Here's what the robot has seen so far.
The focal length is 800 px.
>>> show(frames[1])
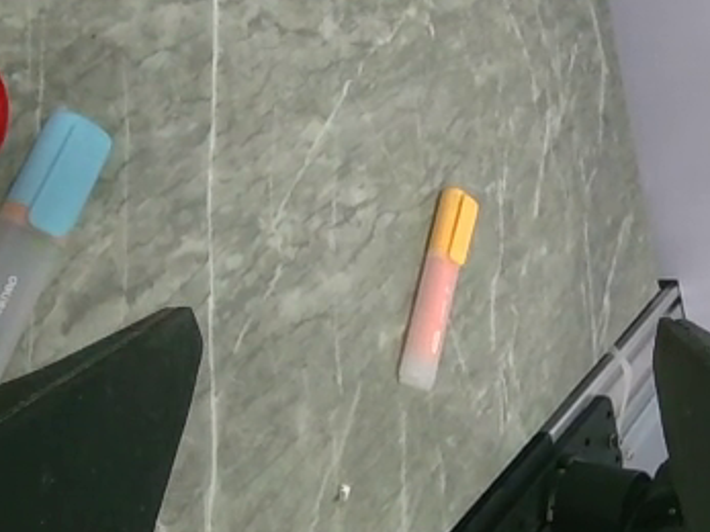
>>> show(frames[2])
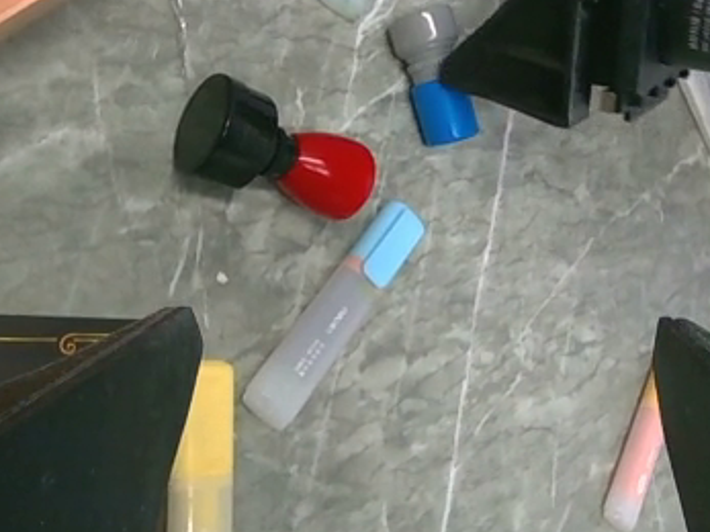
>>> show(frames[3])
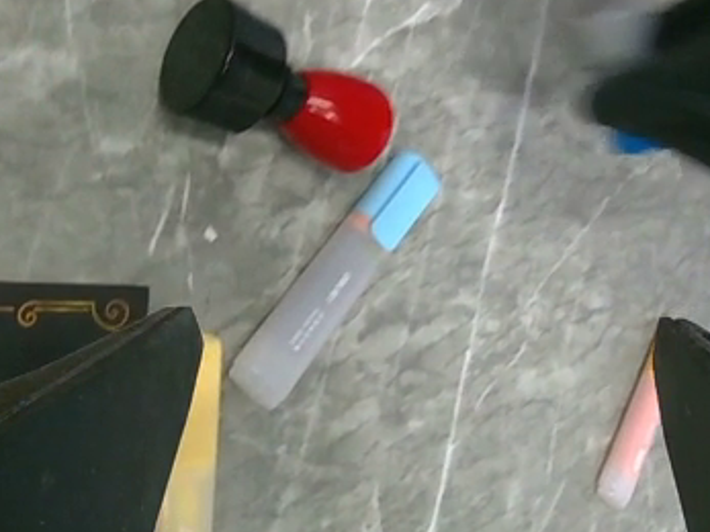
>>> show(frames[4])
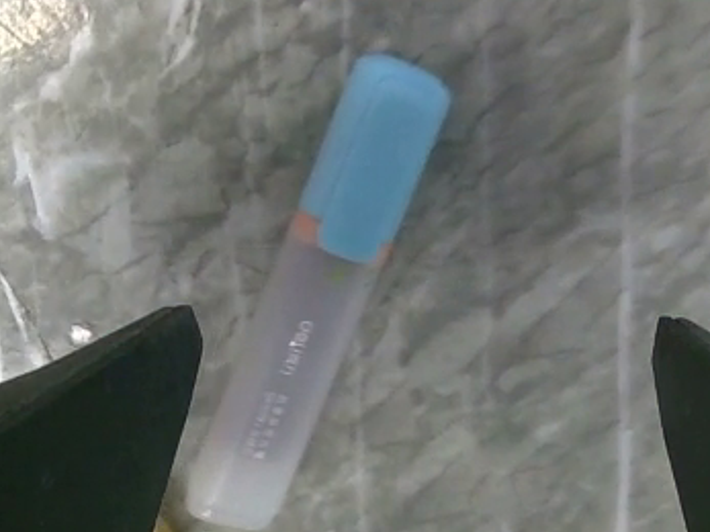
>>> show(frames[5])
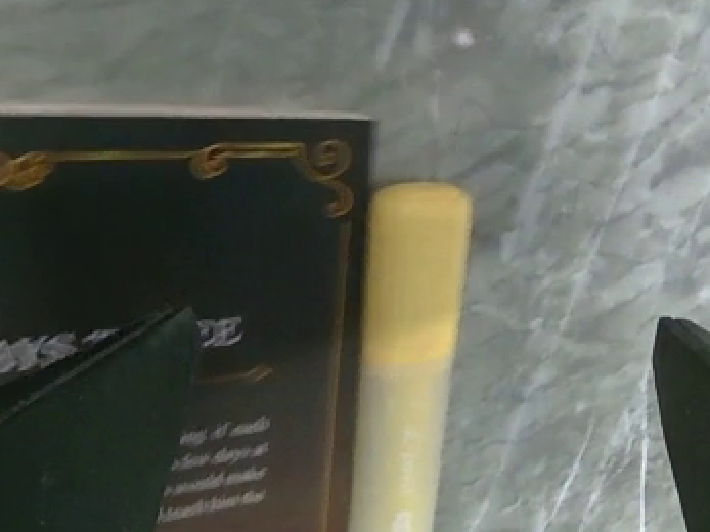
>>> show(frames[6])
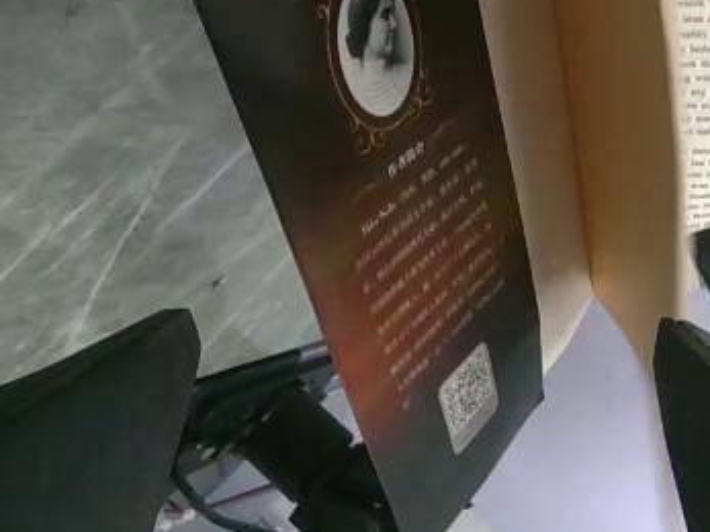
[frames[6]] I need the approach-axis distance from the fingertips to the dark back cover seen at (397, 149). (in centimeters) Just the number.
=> 5.6
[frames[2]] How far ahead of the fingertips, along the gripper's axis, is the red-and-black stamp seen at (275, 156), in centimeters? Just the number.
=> 14.0
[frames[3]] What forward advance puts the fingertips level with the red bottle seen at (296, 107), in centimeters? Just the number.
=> 12.3
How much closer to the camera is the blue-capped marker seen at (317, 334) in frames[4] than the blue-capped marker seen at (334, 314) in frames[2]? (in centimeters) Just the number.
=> 15.3
